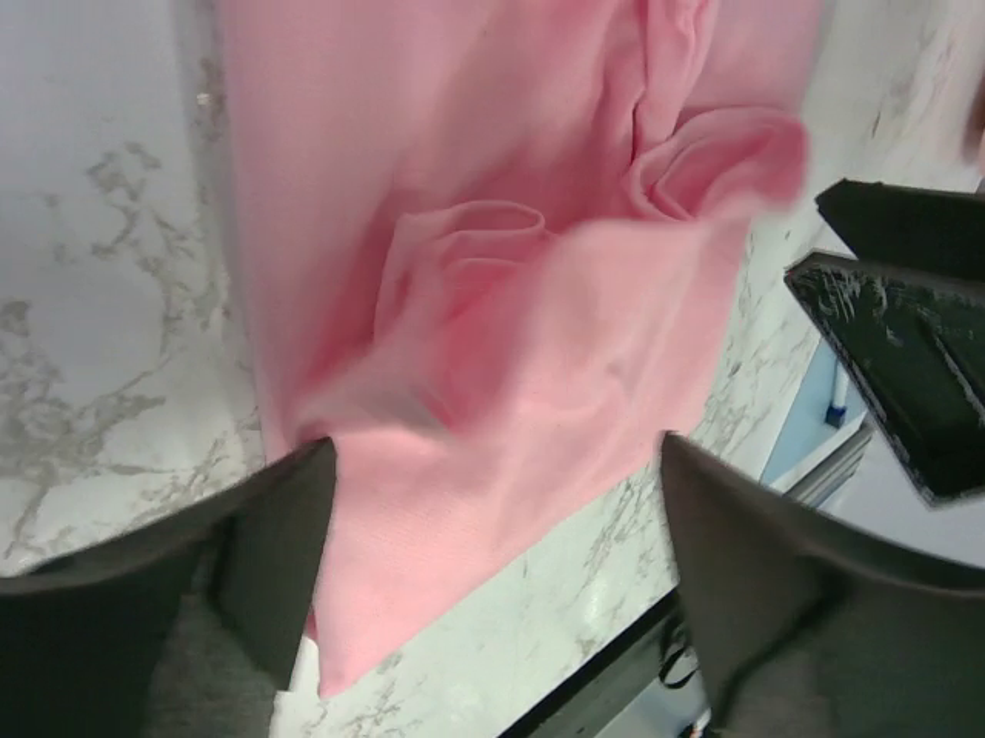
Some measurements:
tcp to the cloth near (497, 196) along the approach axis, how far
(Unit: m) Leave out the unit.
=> 0.07
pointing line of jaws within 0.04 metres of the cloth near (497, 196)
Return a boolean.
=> true
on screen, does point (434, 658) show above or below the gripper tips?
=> below
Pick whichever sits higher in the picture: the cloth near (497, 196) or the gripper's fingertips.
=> the cloth near (497, 196)
